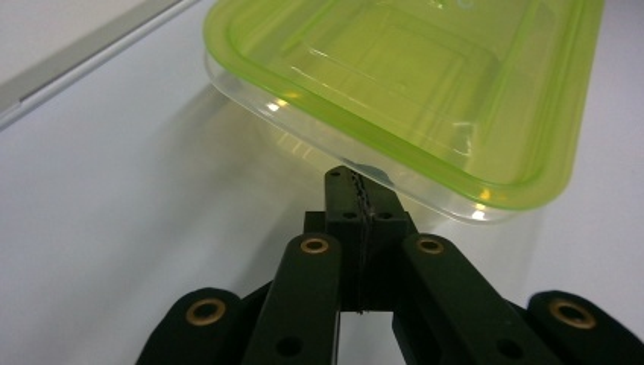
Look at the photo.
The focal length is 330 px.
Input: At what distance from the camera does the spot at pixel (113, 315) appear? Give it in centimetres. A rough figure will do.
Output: 10 centimetres
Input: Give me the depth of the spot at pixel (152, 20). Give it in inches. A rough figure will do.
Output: 6 inches
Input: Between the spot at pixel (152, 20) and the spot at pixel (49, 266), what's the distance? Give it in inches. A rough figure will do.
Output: 5 inches
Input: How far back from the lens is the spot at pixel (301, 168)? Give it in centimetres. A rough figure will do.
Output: 14 centimetres
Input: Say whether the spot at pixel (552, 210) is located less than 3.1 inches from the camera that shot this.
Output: no
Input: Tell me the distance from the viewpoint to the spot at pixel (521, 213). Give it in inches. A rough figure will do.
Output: 5 inches
